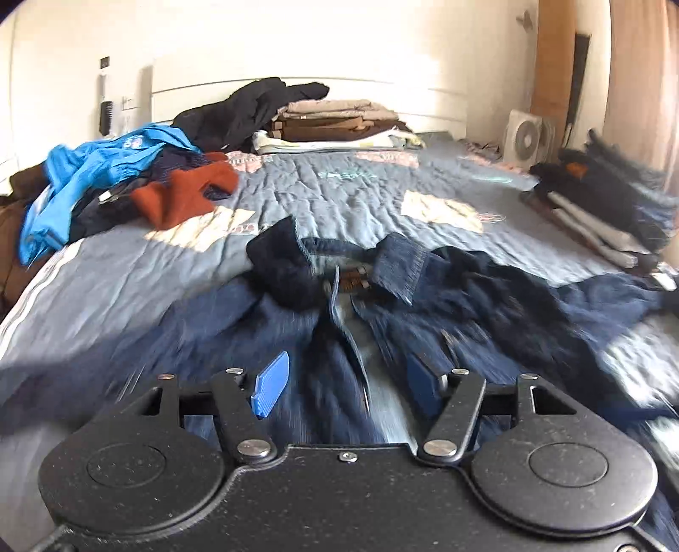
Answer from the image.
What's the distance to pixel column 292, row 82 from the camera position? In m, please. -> 1.33 m.
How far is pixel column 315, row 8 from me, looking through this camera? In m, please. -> 1.15 m.
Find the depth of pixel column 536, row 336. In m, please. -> 0.32 m.
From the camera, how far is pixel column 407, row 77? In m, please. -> 1.44 m.
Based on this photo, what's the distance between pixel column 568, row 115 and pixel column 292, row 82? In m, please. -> 1.60 m.
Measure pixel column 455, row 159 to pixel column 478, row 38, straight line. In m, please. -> 1.02 m.
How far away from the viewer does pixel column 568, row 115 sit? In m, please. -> 1.38 m.
